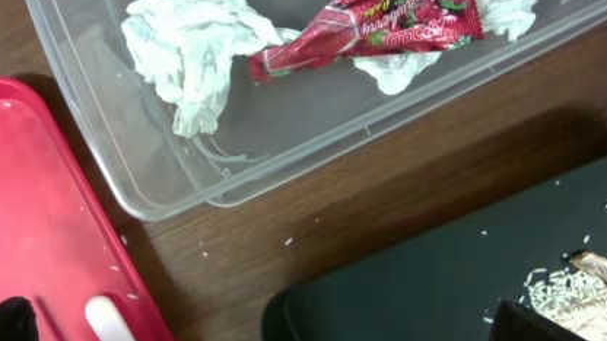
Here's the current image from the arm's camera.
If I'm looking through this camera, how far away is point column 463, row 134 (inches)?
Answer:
Estimated at 12.0in.
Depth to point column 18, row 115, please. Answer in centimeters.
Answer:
It's about 32.5cm away.
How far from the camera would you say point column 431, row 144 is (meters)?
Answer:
That's 0.307m.
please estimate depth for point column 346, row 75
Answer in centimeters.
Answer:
Approximately 30.6cm.
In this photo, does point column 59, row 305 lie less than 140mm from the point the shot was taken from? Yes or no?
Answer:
No
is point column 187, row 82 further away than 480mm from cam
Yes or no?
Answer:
No
